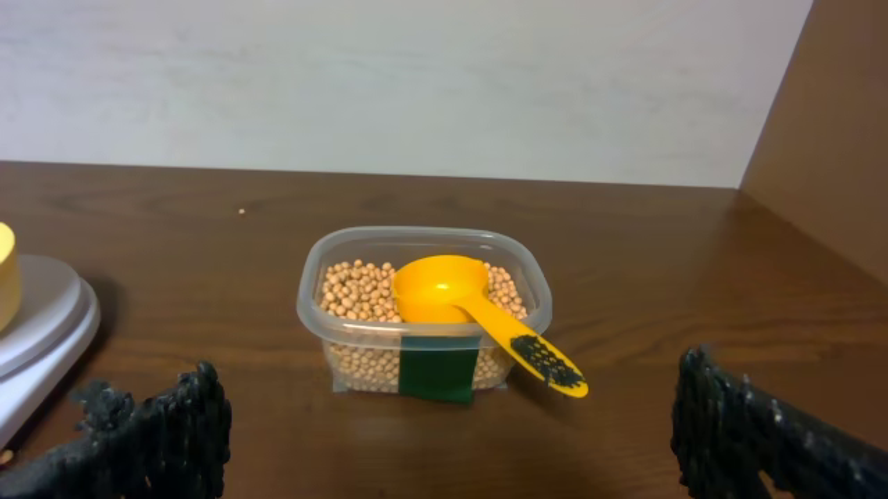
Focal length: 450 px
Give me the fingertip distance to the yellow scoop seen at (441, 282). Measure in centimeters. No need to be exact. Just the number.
21
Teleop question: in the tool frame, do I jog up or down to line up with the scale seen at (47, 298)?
down
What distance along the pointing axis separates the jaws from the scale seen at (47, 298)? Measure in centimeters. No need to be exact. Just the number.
18
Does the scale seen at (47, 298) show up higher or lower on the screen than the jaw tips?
higher
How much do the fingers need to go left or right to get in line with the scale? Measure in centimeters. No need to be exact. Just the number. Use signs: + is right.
-26
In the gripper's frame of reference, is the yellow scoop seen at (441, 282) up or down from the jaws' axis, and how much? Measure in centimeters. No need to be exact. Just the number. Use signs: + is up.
-8
